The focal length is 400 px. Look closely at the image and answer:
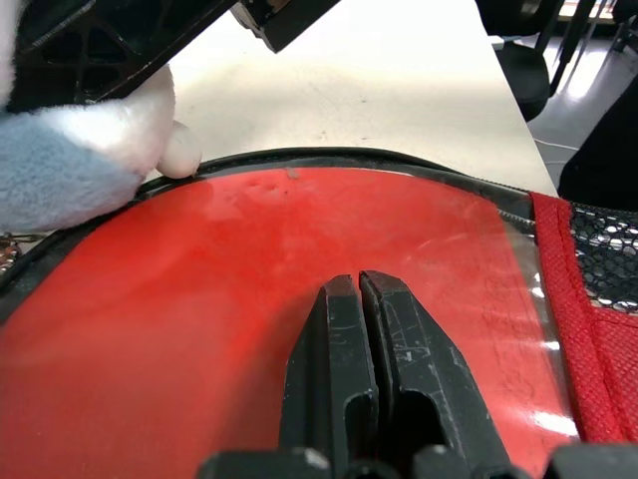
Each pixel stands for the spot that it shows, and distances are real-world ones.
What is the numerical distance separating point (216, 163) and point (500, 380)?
0.120 m

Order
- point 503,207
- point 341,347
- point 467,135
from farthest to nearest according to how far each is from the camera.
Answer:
point 467,135 > point 503,207 > point 341,347

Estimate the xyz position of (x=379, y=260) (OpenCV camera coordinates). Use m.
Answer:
(0.018, 0.005, 0.118)

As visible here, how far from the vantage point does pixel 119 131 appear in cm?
10.7

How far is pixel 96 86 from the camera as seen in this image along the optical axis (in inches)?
3.84

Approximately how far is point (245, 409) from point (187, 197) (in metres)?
0.081

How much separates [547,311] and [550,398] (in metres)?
0.024

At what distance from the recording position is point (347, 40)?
0.300 meters

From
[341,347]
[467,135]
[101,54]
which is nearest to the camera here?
[341,347]

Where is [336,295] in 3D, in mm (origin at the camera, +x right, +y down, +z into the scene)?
(4, 11, 81)

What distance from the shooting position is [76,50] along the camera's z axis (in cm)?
9.0

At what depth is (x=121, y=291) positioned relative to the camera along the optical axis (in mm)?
113

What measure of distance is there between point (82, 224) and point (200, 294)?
5.8cm

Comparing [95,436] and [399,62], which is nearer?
[95,436]

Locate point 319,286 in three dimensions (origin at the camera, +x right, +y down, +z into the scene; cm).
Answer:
(0.0, 1.2, 11.2)

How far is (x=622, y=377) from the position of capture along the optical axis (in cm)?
9.2

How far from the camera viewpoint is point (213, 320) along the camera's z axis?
0.105 meters

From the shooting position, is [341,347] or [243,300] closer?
[341,347]

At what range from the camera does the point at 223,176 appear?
5.78 inches

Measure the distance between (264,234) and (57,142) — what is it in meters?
0.062

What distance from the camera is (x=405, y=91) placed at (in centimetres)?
24.6

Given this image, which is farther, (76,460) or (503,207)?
(503,207)

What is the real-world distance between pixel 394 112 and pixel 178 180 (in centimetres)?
13.5
